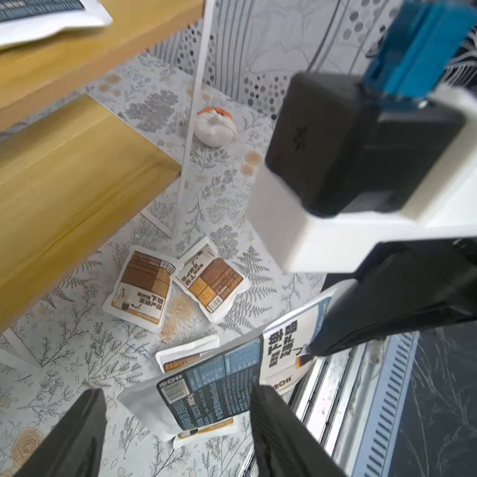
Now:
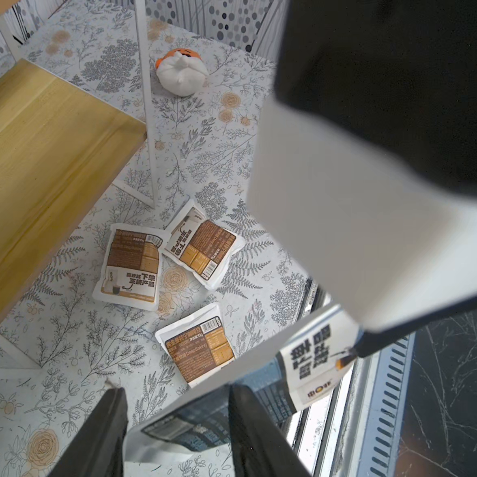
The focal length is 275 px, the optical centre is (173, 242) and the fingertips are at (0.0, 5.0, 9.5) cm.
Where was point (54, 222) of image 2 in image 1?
[90, 232]
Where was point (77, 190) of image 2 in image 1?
[114, 208]
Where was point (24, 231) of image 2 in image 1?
[63, 235]
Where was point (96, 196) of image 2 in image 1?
[129, 217]
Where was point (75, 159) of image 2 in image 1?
[116, 182]
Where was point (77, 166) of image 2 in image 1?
[117, 189]
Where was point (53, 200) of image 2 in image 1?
[92, 213]
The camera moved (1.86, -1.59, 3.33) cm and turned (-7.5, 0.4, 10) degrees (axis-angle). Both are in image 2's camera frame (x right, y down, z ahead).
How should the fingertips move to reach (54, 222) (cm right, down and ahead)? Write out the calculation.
Match in image 1: (90, 232)
Lens distortion: small
Without the rotation = (90, 232) rotated by (7.5, -0.4, -10) degrees = (83, 211)
Disparity in x = 83 − 54 = 29 px
Pixels from centre = 83 − 173 = -90 px
Depth = (focal length × move right − pixels from centre × move ahead) / disparity = (275 × 1.86 − (-90) × 3.33) / 29 = (511.5 − (-299.7)) / 29 = 811.2 / 29 = 28.0 cm
Right of the camera = (x − centre x) × depth / focal length = (54 − 173) × 28.0 / 275 = -12.1 cm
Down from the camera = (y − centre y) × depth / focal length = (222 − 242) × 28.0 / 275 = -2.0 cm
From the fingertips = (right, down, depth) − fingertips = (-12.1, -2.0, 28.0) − (0.0, 5.0, 9.5) = (-12.1, -7.0, 18.5) cm
Would closing now pinch that exact spot? no
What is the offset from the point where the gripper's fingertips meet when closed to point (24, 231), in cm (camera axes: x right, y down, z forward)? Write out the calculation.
Match in image 1: (63, 235)
Lens distortion: small
Without the rotation = (63, 235) rotated by (7.5, -0.4, -10) degrees = (57, 218)
Disparity in x = 57 − 24 = 33 px
Pixels from centre = 57 − 173 = -116 px
Depth = (focal length × move right − pixels from centre × move ahead) / disparity = (275 × 1.86 − (-116) × 3.33) / 33 = (511.5 − (-386.28)) / 33 = 897.78 / 33 = 27.2 cm
Right of the camera = (x − centre x) × depth / focal length = (24 − 173) × 27.2 / 275 = -14.7 cm
Down from the camera = (y − centre y) × depth / focal length = (231 − 242) × 27.2 / 275 = -1.1 cm
From the fingertips = (right, down, depth) − fingertips = (-14.7, -1.1, 27.2) − (0.0, 5.0, 9.5) = (-14.7, -6.1, 17.7) cm
Would closing now pinch that exact spot? no
